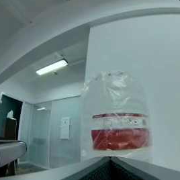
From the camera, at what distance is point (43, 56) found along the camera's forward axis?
1416 mm

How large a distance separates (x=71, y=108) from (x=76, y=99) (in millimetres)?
292

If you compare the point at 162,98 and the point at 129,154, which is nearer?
the point at 129,154

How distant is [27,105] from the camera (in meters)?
3.754

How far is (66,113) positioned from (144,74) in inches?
108.78

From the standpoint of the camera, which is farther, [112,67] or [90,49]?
[90,49]

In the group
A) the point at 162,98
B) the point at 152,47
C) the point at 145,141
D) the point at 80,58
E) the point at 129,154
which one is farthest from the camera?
the point at 80,58

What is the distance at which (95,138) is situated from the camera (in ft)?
0.828

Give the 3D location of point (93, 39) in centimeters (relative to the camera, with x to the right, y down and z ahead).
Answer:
(2.1, -45.2, 87.9)

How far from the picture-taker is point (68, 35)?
44.14 inches

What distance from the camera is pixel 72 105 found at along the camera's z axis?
9.926 feet

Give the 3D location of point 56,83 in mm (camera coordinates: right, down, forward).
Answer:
(-1174, -259, 3629)

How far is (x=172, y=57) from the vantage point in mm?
509

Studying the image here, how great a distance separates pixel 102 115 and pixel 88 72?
1.631 ft

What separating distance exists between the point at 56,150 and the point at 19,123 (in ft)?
6.193

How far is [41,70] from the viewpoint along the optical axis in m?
2.897

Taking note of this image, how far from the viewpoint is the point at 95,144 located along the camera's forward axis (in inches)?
9.73

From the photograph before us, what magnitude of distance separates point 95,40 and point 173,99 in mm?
760

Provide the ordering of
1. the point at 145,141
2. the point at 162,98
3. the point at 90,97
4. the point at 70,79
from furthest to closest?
the point at 70,79 > the point at 162,98 > the point at 90,97 > the point at 145,141

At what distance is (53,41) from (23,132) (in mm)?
3618

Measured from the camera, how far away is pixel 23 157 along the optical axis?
2.975 metres

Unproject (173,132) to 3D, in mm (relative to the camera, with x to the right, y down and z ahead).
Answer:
(401, 202, 360)

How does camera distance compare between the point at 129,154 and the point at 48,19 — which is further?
the point at 48,19
